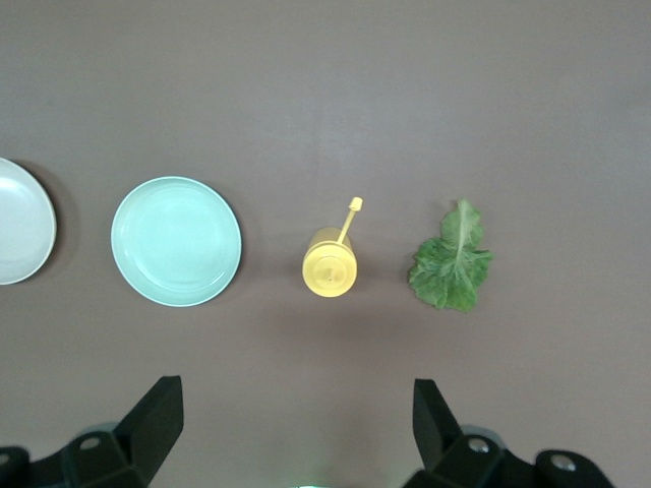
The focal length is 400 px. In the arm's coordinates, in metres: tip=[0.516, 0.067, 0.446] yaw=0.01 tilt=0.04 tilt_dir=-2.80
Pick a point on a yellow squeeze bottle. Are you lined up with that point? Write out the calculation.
Yellow squeeze bottle: at (329, 261)
Spot straight below the gripper: (325, 267)
Error right in the image ≈ 0.004 m
Error up in the image ≈ 0.006 m
Image right, in the arm's axes = (cos(yaw), sin(yaw)) = (cos(0.01), sin(0.01)) = (1.000, 0.010)
Image up, in the arm's axes = (-sin(yaw), cos(yaw)) = (-0.010, 1.000)
Move = error right · image right + error up · image up = 0.004 · (1.000, 0.010) + 0.006 · (-0.010, 1.000) = (0.004, 0.006) m
Target = tip + move = (0.516, 0.067) + (0.004, 0.006) = (0.520, 0.073) m
Distance to move = √(0.004² + 0.006²) = 0.007 m
Lined up (within 0.02 m)? 0.007 < 0.02, so yes
